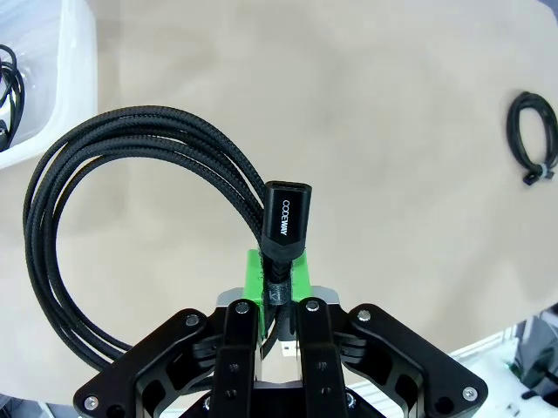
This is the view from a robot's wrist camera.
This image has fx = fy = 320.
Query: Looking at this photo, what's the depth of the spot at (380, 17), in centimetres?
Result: 33.6 cm
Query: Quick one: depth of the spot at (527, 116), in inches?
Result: 14.8 in
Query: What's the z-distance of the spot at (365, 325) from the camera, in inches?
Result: 4.1 in
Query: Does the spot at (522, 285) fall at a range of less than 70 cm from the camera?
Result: yep
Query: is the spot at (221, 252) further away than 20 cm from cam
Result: yep
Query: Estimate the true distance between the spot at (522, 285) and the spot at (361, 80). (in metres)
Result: 0.424 m
